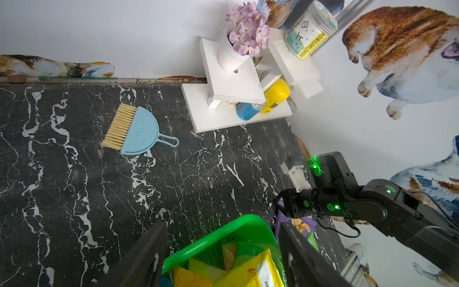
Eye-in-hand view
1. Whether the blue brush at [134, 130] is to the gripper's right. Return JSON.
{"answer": false}
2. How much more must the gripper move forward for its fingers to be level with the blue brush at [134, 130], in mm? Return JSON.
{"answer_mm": 290}
